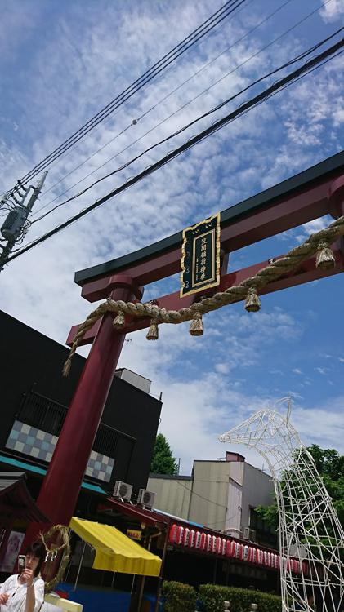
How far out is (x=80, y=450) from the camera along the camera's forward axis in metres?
6.15

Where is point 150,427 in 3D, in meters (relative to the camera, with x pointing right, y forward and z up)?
(-0.76, 14.51, -4.34)

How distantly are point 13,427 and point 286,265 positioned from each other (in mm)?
8006

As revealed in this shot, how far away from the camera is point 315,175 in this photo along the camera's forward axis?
566 cm

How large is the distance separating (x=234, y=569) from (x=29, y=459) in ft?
40.2

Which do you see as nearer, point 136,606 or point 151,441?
point 136,606

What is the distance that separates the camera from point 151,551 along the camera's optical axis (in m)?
14.7

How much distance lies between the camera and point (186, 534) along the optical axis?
11.3 metres

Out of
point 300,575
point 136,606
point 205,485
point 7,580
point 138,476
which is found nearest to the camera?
point 7,580

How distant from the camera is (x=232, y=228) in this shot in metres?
6.49

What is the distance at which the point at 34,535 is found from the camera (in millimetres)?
5625

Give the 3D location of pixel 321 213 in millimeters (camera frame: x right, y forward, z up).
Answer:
(2098, 5691, 1301)

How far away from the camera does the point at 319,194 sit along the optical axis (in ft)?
18.4

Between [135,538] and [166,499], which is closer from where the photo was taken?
[135,538]

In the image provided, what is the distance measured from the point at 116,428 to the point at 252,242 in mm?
8719

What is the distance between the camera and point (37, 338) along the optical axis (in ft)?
36.5

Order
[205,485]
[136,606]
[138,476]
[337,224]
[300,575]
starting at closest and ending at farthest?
[337,224] → [136,606] → [138,476] → [300,575] → [205,485]

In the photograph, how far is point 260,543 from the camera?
21.5m

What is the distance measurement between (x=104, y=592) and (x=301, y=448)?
7667mm

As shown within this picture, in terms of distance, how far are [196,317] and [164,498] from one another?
19.3 metres

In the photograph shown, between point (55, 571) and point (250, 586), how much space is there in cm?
1490

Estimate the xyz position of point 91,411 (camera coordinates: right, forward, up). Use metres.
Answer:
(-1.27, 6.45, -1.68)

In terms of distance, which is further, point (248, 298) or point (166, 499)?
point (166, 499)
